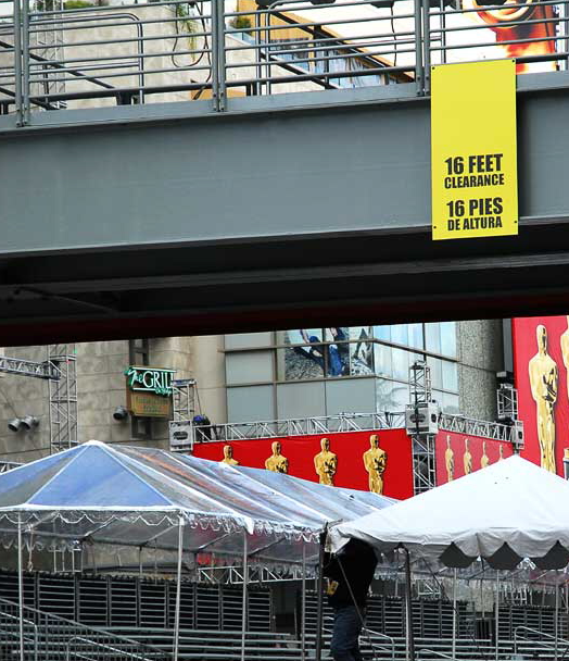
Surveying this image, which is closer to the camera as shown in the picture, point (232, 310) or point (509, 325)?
point (232, 310)

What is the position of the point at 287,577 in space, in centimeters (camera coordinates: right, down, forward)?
(6, 516, 3053)

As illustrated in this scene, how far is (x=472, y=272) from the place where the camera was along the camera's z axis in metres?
16.4

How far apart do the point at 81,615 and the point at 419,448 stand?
19404mm

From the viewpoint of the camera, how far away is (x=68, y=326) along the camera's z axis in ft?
62.6

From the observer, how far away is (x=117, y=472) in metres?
21.5

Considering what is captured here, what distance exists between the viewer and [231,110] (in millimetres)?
13619

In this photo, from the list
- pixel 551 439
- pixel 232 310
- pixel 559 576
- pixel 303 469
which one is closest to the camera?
pixel 232 310

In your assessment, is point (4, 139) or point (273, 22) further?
point (273, 22)

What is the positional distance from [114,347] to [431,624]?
736 inches

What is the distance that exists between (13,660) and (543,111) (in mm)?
11448

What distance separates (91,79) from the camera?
15192 millimetres

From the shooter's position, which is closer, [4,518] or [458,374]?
[4,518]

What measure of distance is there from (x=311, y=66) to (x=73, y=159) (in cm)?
4450

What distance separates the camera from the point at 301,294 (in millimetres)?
17172

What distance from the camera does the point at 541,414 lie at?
55.9m

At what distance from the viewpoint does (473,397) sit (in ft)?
189

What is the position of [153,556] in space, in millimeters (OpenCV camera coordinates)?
(-2802, 4825, 31312)

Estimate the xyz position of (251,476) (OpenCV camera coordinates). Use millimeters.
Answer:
(-619, 2729, 27327)

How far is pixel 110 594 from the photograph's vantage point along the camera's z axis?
2797 centimetres

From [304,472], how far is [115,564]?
1560 centimetres

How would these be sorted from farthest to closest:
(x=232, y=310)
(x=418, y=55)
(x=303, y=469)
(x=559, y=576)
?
1. (x=303, y=469)
2. (x=559, y=576)
3. (x=232, y=310)
4. (x=418, y=55)

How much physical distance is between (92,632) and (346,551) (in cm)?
827
